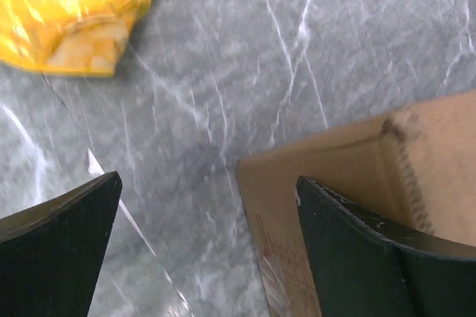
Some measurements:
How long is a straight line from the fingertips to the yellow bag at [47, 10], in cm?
18.8 centimeters from the fingertips.
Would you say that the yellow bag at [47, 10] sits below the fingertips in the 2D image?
No.
